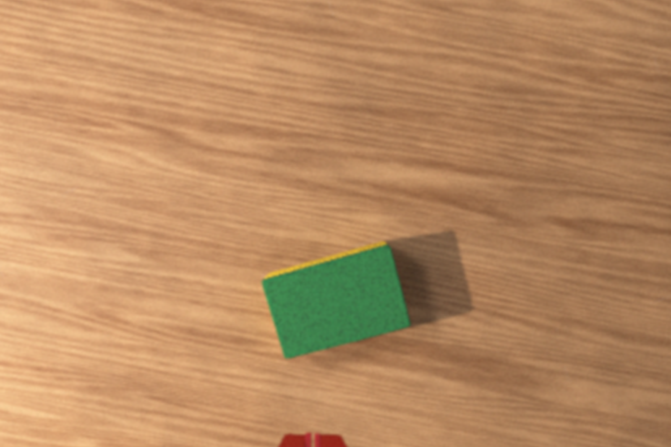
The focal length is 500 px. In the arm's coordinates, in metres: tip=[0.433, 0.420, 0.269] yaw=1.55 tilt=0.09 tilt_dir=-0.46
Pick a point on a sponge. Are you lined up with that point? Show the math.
Sponge: at (336, 300)
Spot straight below the gripper: (326, 298)
Error right in the picture ≈ 0.007 m
Error up in the picture ≈ -0.002 m
Picture right, in the arm's axes = (cos(yaw), sin(yaw)) = (cos(1.55), sin(1.55)) = (0.021, 1.000)
Picture up, in the arm's axes = (-sin(yaw), cos(yaw)) = (-1.000, 0.021)
Move = error right * picture right + error up * picture up = 0.007 * (0.021, 1.000) + (-0.002) * (-1.000, 0.021) = (0.002, 0.007) m
Target = tip + move = (0.433, 0.420) + (0.002, 0.007) = (0.435, 0.427) m
Length of the move = sqrt(0.002^2 + 0.007^2) = 0.007 m
Lined up (within 0.02 m)? 0.007 < 0.02, so yes
